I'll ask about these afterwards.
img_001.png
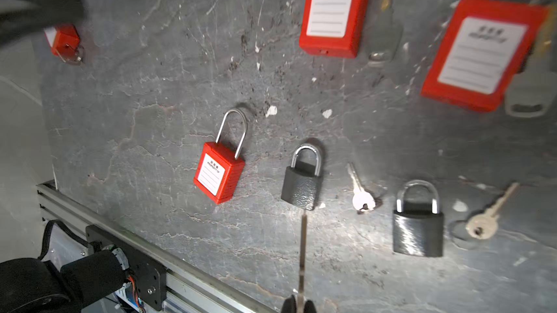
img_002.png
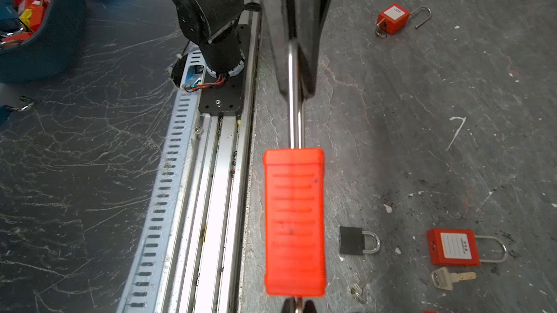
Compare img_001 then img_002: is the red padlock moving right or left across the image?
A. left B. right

B

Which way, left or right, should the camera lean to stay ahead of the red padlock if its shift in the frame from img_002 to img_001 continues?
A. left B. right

A

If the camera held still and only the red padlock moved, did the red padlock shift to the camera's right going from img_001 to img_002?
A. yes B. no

A

